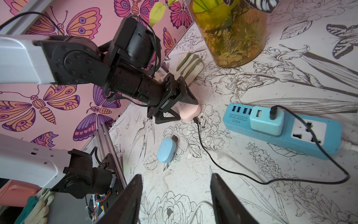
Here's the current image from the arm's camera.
Give your best guess for how wide the blue oval case at (x=167, y=150) is. A rough figure will do. Answer: 44 millimeters
depth check: the mint adapter at (x=266, y=122) vs the pink charging case at (x=189, y=114), which is farther Answer: the pink charging case
